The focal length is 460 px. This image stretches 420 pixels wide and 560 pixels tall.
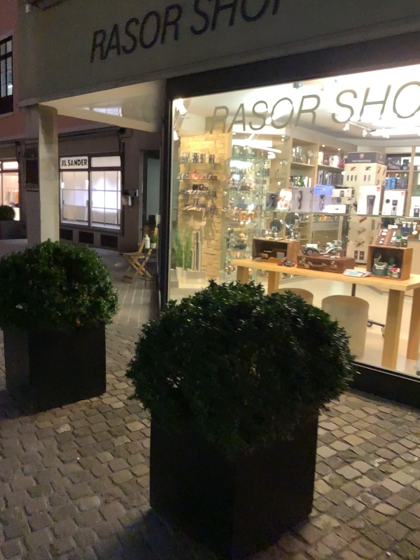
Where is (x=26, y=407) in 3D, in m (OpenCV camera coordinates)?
(-1.14, 0.83, 2.89)

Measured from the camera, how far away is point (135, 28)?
4.46m

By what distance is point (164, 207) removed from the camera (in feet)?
14.8

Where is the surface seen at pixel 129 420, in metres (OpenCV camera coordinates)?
(-0.47, 0.86, 2.73)

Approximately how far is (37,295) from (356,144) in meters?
3.40

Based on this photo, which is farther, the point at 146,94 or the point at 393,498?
the point at 146,94

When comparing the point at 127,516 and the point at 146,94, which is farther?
the point at 146,94

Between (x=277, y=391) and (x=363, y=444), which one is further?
(x=363, y=444)

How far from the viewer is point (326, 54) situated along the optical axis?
325 cm

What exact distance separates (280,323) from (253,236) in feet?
10.5

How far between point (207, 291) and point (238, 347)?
0.35 meters

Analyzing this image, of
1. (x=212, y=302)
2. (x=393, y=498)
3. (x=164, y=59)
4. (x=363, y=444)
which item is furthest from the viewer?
(x=164, y=59)

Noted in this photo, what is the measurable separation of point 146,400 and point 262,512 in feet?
2.09

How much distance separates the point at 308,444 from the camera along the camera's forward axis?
1862mm

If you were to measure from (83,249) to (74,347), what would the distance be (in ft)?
2.09

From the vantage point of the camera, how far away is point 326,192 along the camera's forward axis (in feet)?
14.8

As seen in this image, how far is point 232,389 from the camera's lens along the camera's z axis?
57.7 inches

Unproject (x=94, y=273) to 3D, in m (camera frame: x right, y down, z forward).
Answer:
(-0.73, 0.00, 2.94)

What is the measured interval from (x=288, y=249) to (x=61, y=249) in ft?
7.55

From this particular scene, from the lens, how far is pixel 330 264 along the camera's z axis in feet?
13.8

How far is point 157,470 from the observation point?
77.2 inches

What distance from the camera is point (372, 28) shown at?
9.88 ft

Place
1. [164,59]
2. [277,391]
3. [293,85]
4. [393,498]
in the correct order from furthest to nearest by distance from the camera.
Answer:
[164,59] → [293,85] → [393,498] → [277,391]
